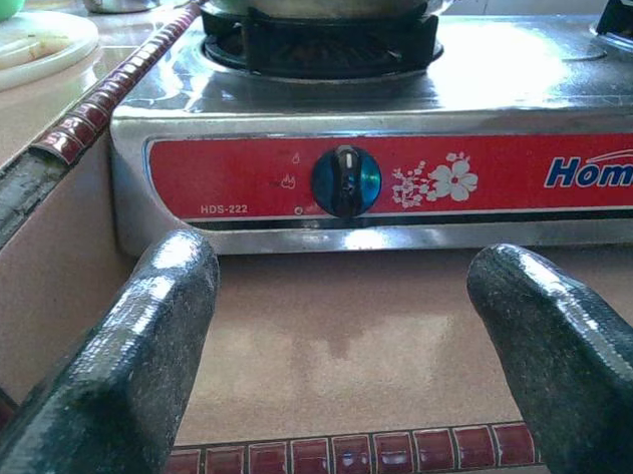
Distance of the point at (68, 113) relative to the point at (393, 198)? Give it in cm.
19.6 centimetres.
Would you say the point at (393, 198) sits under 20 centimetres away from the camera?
No.
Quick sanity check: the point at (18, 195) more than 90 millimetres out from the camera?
Yes.
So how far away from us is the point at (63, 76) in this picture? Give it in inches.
11.2 inches.
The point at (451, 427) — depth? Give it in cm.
19.6 centimetres.
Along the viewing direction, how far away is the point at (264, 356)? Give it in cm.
23.0 centimetres.
